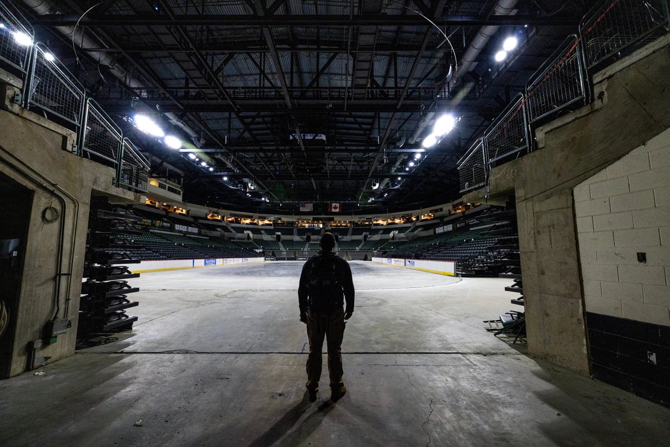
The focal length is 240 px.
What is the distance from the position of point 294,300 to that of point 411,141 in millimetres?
11342

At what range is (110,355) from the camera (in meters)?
3.36

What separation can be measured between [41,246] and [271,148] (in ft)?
41.6

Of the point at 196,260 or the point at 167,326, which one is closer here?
the point at 167,326

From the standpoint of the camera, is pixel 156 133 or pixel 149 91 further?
pixel 156 133

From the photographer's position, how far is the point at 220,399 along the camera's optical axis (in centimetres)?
230

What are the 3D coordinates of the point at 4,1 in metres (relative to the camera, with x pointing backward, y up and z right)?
(-2.91, 2.72, -4.06)

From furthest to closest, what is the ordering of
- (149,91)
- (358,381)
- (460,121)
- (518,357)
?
(460,121), (149,91), (518,357), (358,381)

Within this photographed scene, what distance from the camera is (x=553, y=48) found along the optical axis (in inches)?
310

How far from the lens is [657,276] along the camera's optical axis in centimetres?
229

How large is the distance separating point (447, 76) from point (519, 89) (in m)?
4.33

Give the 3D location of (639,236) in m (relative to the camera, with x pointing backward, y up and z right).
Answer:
(-2.44, -0.14, 3.14)

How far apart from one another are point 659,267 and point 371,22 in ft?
22.8

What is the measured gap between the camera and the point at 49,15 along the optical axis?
642cm

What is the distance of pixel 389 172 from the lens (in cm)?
2162

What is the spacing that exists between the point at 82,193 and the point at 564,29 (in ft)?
39.3

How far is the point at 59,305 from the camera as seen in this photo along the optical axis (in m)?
3.16

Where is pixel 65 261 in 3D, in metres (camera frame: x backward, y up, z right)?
(-3.25, -0.52, -3.71)

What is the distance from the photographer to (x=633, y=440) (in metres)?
1.77

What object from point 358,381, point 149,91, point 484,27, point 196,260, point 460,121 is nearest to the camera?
point 358,381

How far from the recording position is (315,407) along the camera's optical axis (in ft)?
7.26

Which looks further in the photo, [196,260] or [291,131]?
[196,260]

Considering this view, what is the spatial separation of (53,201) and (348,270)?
158 inches
